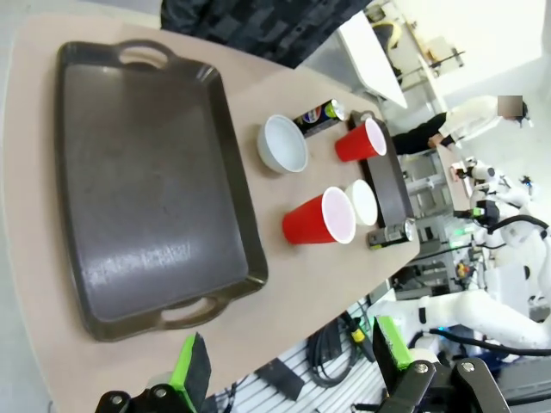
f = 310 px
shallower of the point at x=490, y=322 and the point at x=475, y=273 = The point at x=490, y=322
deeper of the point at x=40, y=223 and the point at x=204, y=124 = The point at x=204, y=124
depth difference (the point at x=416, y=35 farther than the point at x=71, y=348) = 328.3 cm
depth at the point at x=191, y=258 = 41.4 cm
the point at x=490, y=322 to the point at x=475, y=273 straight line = 199.3 cm
